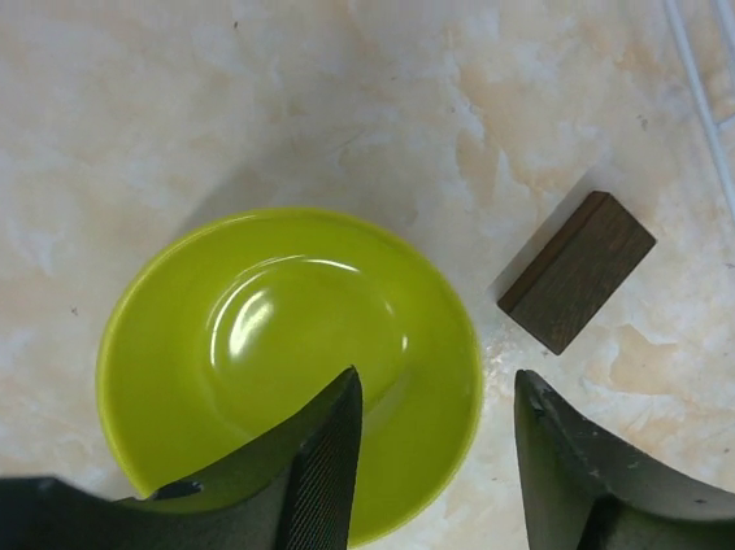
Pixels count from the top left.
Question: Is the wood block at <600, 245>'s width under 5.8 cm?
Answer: Yes.

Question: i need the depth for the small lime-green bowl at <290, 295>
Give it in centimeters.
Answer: About 19.9 cm.

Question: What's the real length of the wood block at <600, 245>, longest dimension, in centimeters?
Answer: About 5.8 cm.

